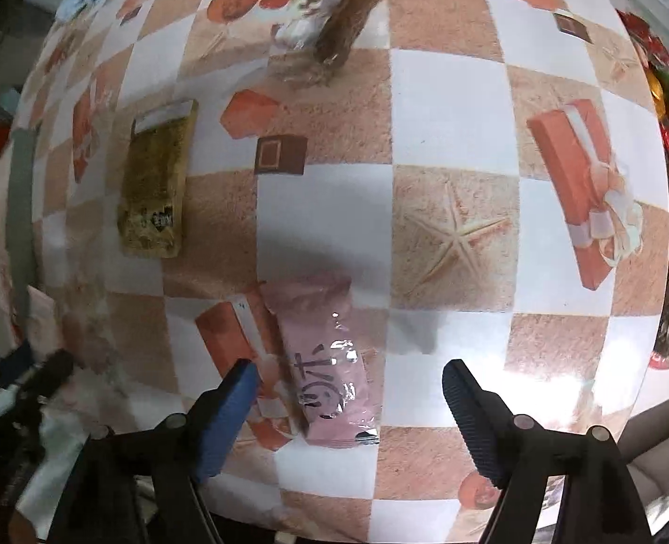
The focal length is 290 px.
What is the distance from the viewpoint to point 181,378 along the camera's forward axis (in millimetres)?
169

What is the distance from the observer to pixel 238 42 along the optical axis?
127mm

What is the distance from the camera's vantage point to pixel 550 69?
0.10 metres

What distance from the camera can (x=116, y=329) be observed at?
17.6 cm

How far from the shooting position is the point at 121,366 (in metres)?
0.18

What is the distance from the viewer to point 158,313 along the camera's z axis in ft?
0.54

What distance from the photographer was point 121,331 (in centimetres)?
17.5
